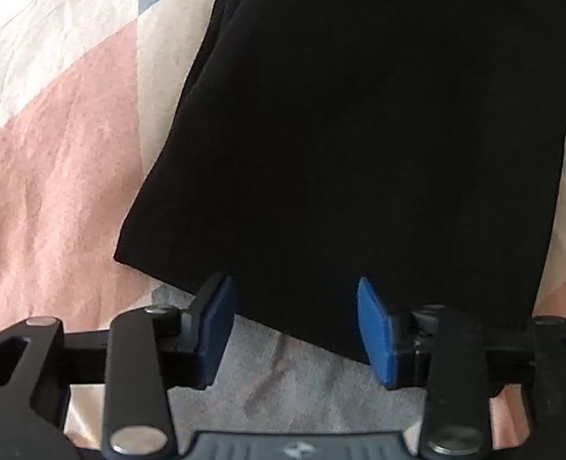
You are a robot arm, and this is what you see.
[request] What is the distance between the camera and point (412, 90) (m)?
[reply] I'd estimate 0.240 metres.
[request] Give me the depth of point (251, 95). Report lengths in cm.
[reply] Somewhere near 23.0 centimetres.
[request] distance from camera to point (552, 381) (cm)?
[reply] Somewhere near 7.2 centimetres.
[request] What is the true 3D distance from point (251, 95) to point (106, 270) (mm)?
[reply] Estimated: 104 millimetres.
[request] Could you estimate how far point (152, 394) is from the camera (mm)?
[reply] I'd say 74 millimetres.
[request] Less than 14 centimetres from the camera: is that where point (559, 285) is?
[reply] No.
